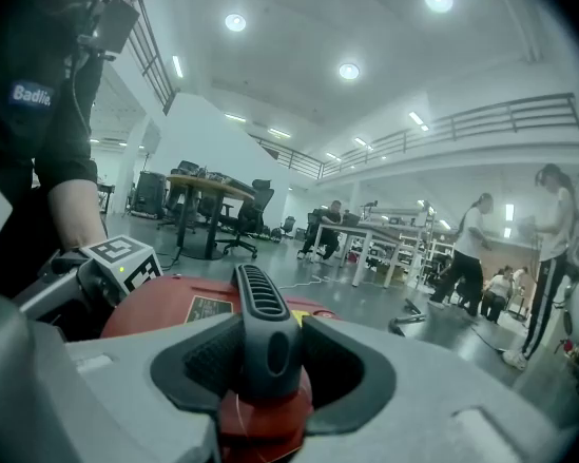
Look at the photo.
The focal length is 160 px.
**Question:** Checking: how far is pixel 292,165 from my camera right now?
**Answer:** Depth: 615.8 centimeters.

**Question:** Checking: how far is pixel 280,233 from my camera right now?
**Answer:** Depth: 438.1 centimeters.

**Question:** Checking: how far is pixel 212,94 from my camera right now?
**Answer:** Depth: 509.7 centimeters.

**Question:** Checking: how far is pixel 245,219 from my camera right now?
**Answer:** Depth: 192.8 centimeters.

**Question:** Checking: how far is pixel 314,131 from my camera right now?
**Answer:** Depth: 670.0 centimeters.

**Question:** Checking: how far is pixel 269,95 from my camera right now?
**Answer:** Depth: 502.7 centimeters.

